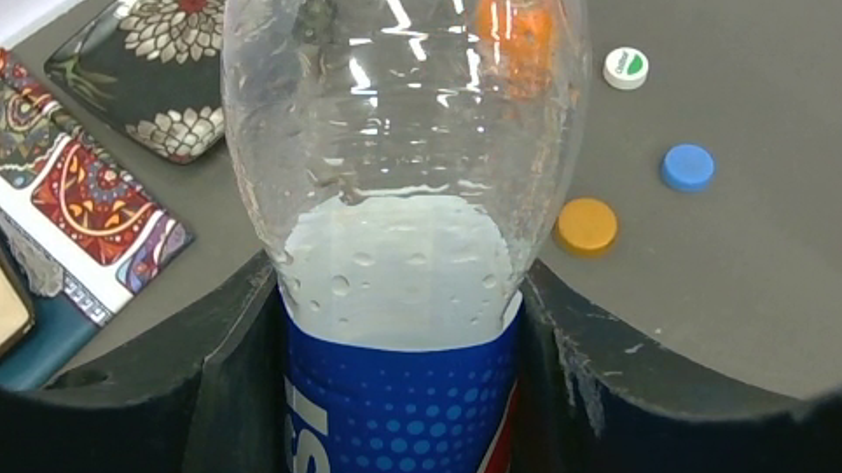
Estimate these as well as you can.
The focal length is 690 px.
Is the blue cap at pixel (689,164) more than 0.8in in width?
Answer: Yes.
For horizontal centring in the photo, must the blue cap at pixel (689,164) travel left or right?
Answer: left
